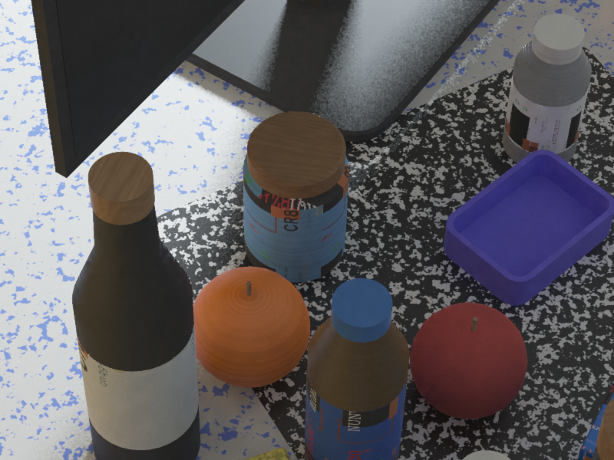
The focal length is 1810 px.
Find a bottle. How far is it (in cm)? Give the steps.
Pixel: (356, 378)
Endpoints: (307, 368), (408, 371)
Size in pixels = sqrt((408 - 307)^2 + (371 - 368)^2) = 101 px
Actual size: about 5.1 cm
Distance from the camera = focal length * actual size / size in pixels = 1810 * 5.1 / 101 = 91.4 cm
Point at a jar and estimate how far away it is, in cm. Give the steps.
Pixel: (295, 195)
Endpoints: (296, 111), (296, 281)
Size in pixels = 281 - 111 = 170 px
Actual size: about 10.4 cm
Distance from the camera = focal length * actual size / size in pixels = 1810 * 10.4 / 170 = 110.7 cm
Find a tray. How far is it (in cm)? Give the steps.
Pixel: (528, 227)
Endpoints: (469, 274), (587, 178)
Size in pixels = sqrt((587 - 469)^2 + (274 - 178)^2) = 152 px
Actual size: about 9.6 cm
Distance from the camera = focal length * actual size / size in pixels = 1810 * 9.6 / 152 = 114.3 cm
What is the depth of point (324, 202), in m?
1.021
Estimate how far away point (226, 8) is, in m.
1.063
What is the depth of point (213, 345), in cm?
99.4
